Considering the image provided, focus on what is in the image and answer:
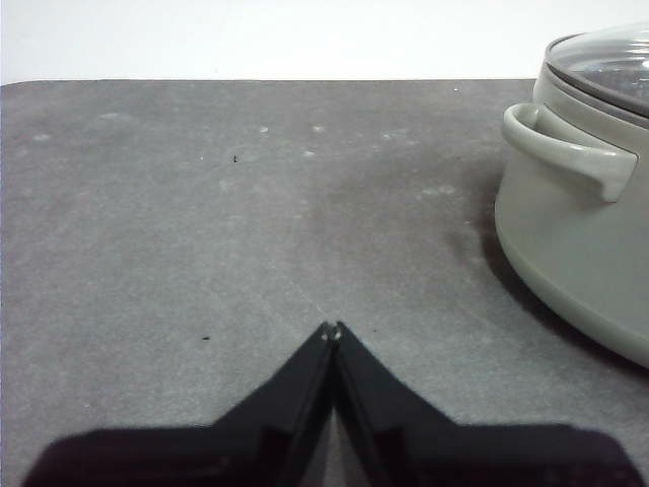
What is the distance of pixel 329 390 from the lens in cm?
11.5

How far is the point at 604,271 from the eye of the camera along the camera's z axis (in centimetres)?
24.5

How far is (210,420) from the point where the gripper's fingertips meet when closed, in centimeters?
12.9

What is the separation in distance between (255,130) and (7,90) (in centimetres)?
37.8

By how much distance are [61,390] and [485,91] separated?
0.64 metres

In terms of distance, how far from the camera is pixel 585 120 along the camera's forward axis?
0.769 feet

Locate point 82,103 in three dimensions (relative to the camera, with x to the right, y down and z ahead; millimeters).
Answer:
(-321, -180, 596)

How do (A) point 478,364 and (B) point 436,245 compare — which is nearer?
(A) point 478,364

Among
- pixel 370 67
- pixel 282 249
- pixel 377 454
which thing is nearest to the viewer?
pixel 377 454

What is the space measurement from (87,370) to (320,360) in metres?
0.20

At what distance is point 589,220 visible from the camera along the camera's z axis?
24.3cm

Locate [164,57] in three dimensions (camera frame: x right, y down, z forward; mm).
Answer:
(-245, -274, 678)

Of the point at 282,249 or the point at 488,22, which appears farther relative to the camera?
the point at 488,22

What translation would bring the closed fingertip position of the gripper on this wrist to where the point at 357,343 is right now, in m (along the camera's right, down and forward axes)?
(0.006, -0.002, -0.017)

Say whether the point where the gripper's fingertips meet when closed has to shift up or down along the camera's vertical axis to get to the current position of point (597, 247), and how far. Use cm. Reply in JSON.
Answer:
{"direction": "up", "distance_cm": 2.5}

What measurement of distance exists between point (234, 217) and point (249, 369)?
6.31 inches

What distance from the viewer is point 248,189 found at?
42.2 centimetres

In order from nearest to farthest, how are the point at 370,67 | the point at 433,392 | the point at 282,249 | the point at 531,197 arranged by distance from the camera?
the point at 433,392 → the point at 531,197 → the point at 282,249 → the point at 370,67

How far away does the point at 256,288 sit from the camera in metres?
0.31

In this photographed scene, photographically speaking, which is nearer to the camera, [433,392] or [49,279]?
[433,392]

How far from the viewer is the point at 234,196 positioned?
0.41 m

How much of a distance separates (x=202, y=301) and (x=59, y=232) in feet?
0.47

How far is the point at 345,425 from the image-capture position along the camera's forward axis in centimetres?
10.2

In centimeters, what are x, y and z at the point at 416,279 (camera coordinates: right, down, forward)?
(5.9, 2.5, 32.3)

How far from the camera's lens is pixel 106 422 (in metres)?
0.23

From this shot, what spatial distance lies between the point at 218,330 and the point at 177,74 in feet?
1.77

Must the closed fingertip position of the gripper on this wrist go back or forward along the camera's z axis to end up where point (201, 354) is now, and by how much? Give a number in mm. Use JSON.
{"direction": "forward", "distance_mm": 130}
